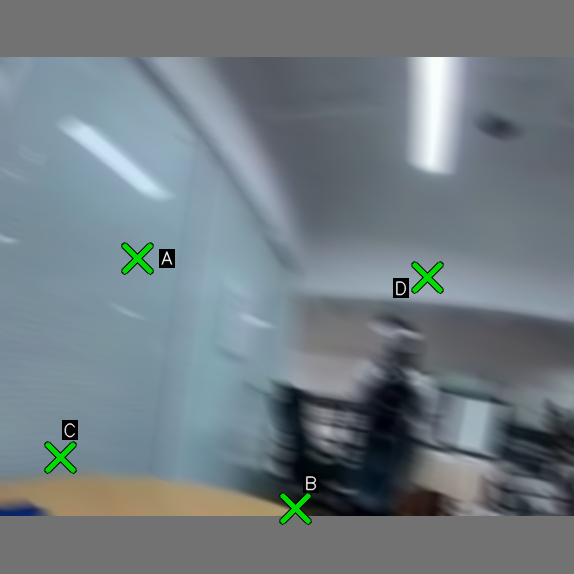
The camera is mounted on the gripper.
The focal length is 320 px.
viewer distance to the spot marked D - 10.6 feet
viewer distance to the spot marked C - 2.4 feet
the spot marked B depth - 7.1 feet
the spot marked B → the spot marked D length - 8.0 feet
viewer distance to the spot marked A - 3.9 feet
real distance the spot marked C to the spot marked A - 2.6 feet
